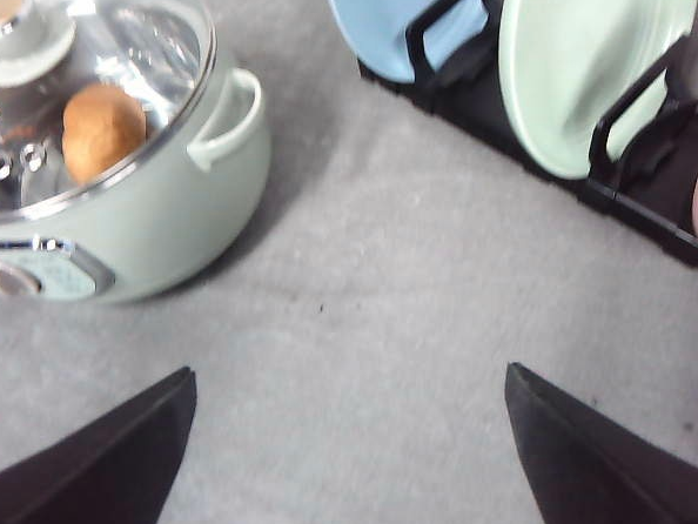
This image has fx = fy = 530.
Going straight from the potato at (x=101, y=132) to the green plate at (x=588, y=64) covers 36.6cm.
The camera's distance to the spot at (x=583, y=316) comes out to 36.6cm.
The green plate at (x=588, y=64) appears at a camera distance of 38.8cm.
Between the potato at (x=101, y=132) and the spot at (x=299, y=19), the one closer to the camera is the potato at (x=101, y=132).
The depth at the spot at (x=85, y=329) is 44.0cm.
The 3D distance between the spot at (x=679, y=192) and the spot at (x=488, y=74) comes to 19.0cm.
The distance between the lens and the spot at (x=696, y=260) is 36.2cm.
